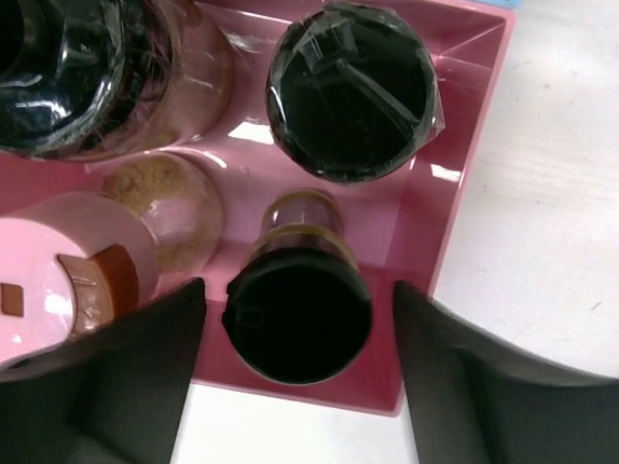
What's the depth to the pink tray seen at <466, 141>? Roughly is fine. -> 14 centimeters
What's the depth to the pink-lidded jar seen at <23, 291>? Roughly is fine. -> 11 centimeters
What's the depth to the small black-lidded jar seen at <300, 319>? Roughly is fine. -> 11 centimeters
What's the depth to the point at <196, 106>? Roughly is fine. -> 15 centimeters
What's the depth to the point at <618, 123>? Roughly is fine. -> 21 centimeters
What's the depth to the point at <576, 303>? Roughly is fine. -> 23 centimeters
